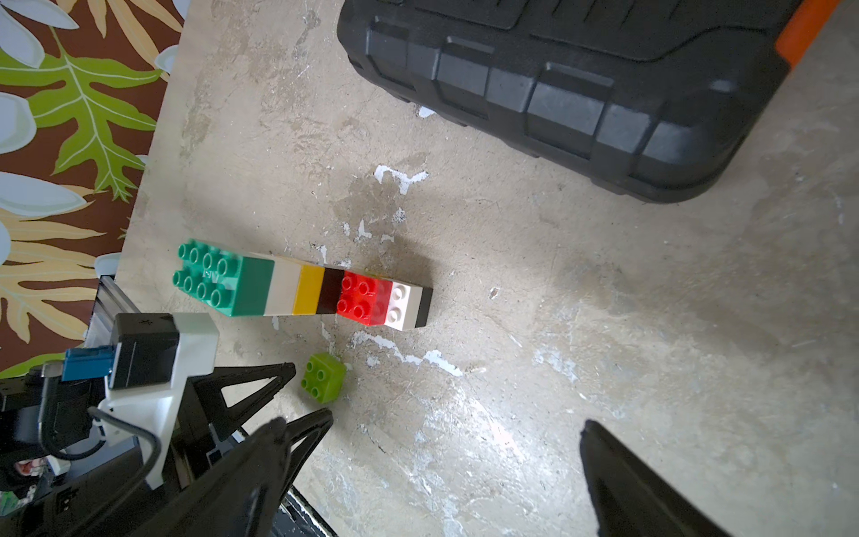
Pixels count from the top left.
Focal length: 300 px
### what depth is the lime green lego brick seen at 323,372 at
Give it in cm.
27.6

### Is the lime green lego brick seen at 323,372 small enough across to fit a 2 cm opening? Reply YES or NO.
NO.

